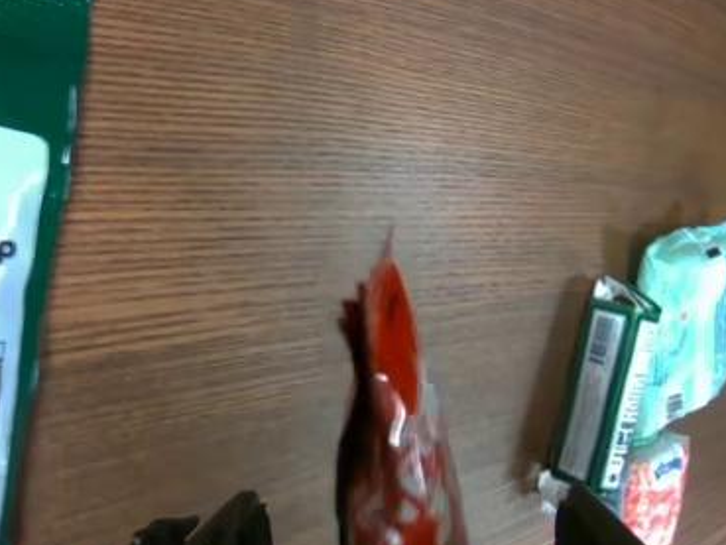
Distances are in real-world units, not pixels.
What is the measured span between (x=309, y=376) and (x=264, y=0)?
11.9 centimetres

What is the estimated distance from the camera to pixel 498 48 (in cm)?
24.5

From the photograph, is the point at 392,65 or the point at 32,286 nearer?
the point at 32,286

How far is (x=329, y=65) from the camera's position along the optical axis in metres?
0.20

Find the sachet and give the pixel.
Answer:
(402,475)

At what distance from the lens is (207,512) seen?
20.9cm

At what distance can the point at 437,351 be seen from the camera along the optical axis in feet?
0.84

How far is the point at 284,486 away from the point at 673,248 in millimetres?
225

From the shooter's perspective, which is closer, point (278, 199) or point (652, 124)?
point (278, 199)

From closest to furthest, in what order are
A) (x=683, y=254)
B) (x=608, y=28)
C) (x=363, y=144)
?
(x=363, y=144)
(x=608, y=28)
(x=683, y=254)

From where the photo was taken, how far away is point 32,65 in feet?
0.51

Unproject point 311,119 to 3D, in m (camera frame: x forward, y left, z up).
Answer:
(0.204, 0.016, 0.048)

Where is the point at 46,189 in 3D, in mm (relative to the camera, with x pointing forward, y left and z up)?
(160, 75, 20)

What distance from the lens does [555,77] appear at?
0.875 feet

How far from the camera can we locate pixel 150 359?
0.618ft

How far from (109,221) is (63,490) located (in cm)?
7.6

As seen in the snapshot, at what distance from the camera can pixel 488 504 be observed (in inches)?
11.63

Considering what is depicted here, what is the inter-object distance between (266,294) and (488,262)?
10.1 centimetres
